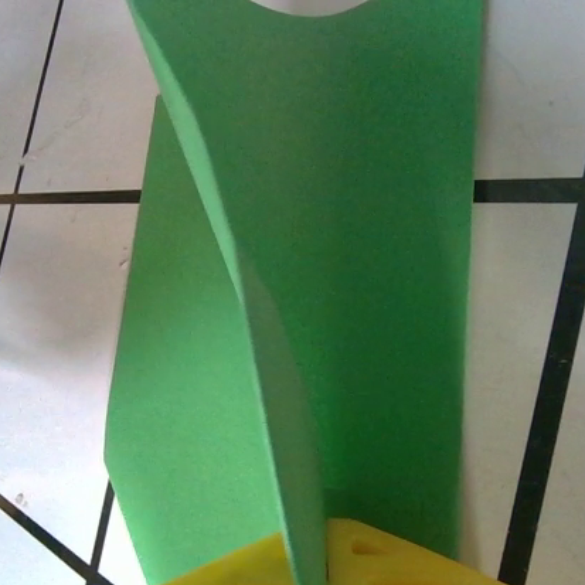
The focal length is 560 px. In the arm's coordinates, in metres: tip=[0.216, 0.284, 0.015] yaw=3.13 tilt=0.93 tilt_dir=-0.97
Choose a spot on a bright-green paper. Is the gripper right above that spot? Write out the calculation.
Bright-green paper: pixel (274, 135)
Going straight down, the gripper lands at: (347, 548)
Offset right in the image ≈ -0.012 m
Offset up in the image ≈ 0.085 m
Image right, in the arm's axes = (cos(yaw), sin(yaw)) = (cos(3.13), sin(3.13)) = (-1.000, 0.012)
Image up, in the arm's axes = (-sin(yaw), cos(yaw)) = (-0.012, -1.000)
Move = offset right × image right + offset up × image up = -0.012 × (-1.000, 0.012) + 0.085 × (-0.012, -1.000) = (0.011, -0.085) m
Target = tip + move = (0.216, 0.284) + (0.011, -0.085) = (0.227, 0.199) m
Distance to move = √(0.011² + (-0.085)²) = 0.086 m
Lined up (within 0.02 m)? 0.086 ≥ 0.02, so no
